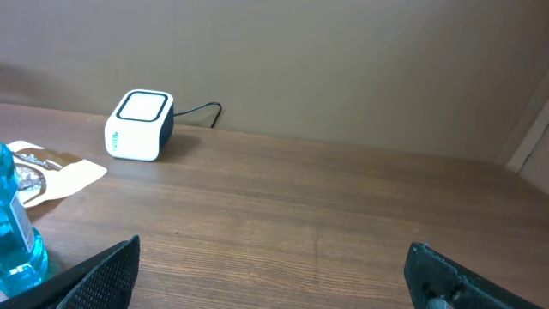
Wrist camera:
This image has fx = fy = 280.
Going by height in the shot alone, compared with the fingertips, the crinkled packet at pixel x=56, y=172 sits higher.
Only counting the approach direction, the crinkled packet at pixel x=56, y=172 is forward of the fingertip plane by 10.6 inches.
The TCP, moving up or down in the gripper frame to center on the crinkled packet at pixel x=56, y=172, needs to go 4.5 inches down.
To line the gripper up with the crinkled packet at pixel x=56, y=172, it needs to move 12.1 inches left.
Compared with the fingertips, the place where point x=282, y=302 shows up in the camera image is lower.
